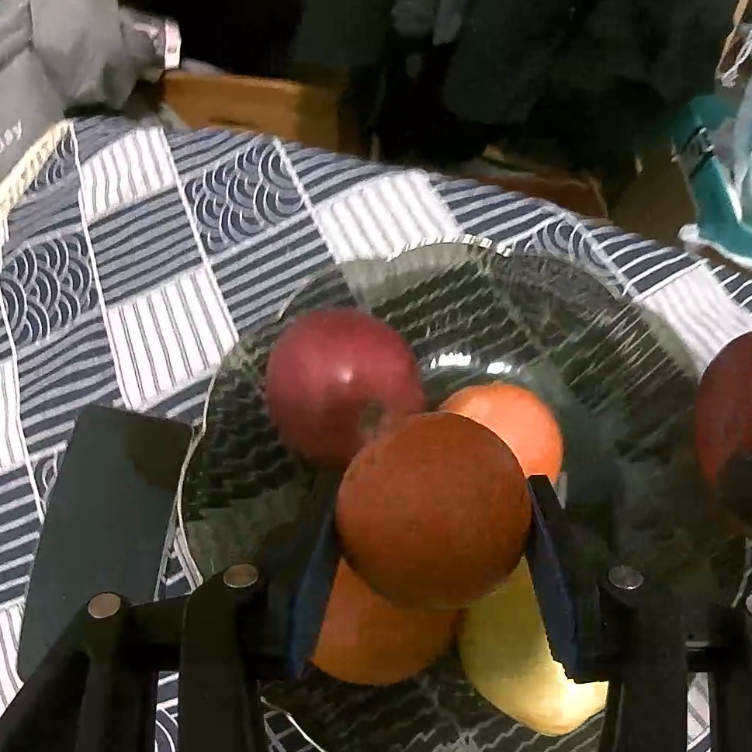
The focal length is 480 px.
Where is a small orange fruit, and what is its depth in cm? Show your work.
Position in the image: (504, 407)
Endpoints: (469, 386), (562, 460)
Size in the image = sqrt((562 - 469)^2 + (460 - 386)^2) = 119 px
True size ≈ 4.9 cm
Depth = focal length * true size / size in the image = 480 * 4.9 / 119 = 19.8 cm
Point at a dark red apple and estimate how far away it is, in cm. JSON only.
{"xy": [340, 376], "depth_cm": 17.9}
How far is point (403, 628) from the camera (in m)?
0.146
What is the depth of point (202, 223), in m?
0.271
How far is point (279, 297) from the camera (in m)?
0.262
